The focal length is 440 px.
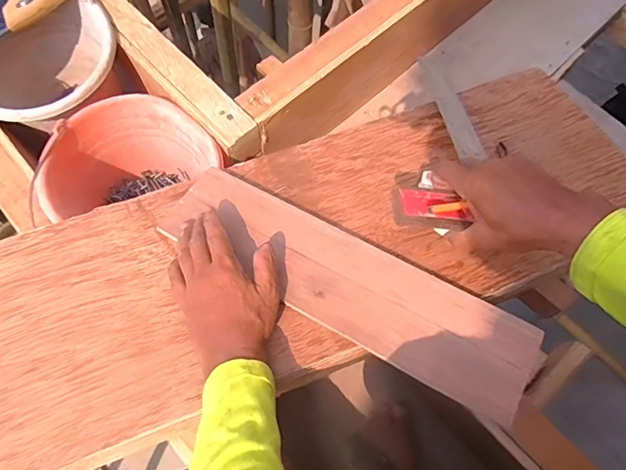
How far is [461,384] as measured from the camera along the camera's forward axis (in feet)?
1.352

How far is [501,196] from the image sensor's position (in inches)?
15.31

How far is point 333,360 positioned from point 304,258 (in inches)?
4.30

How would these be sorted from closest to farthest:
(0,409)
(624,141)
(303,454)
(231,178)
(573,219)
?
(573,219) → (0,409) → (231,178) → (303,454) → (624,141)

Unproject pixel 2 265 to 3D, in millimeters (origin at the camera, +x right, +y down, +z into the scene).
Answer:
(-350, 34, 483)

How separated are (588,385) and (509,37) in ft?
4.446

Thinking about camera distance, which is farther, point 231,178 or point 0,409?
point 231,178

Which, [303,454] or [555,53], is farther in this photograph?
[555,53]

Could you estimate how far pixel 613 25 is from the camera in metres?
1.053

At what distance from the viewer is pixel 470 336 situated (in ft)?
1.441

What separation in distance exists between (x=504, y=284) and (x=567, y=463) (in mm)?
202

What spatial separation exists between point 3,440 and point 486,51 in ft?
3.323

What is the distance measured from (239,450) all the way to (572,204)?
325 millimetres

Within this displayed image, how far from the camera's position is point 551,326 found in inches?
38.40

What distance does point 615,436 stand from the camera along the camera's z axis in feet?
5.465

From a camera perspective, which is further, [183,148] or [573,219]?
[183,148]

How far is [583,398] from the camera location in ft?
5.608

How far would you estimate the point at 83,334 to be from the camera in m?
0.446

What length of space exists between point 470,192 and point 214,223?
0.250m

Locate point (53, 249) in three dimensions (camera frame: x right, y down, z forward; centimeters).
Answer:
(-29.6, 1.7, 49.1)

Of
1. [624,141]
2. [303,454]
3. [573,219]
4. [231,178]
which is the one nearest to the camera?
[573,219]

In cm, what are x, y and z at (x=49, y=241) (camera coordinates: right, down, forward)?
(-30.4, 0.7, 49.6)

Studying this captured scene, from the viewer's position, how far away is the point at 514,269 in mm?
485
